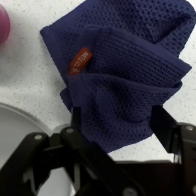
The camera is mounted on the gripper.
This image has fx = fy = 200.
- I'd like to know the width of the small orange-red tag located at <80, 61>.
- 1.5 cm
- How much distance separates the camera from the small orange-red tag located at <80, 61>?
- 20.4 cm
